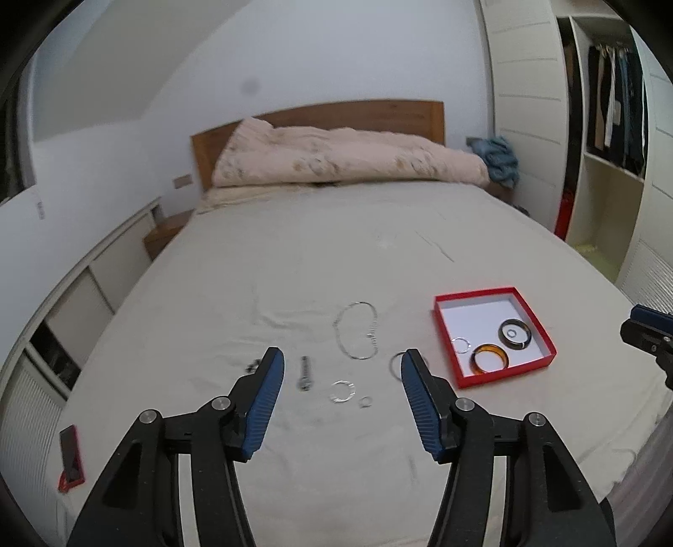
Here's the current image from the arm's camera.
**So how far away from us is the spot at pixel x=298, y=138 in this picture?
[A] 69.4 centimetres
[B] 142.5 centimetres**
B

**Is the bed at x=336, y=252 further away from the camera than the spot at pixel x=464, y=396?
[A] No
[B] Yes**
B

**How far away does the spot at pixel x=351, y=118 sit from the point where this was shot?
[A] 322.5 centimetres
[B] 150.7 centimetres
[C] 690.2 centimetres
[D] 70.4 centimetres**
B

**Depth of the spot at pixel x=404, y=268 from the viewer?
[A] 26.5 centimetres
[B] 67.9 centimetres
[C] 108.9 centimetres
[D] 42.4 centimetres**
B

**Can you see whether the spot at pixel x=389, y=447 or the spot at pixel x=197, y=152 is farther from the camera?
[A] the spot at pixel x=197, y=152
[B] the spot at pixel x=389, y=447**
A

